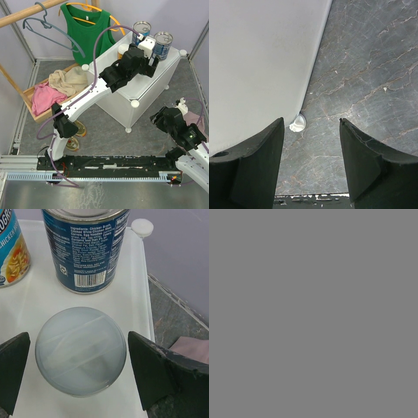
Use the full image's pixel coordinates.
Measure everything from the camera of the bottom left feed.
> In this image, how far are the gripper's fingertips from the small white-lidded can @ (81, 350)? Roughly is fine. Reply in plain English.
From the fingertips, the distance to the small white-lidded can @ (81, 350) comes to 1 inch.
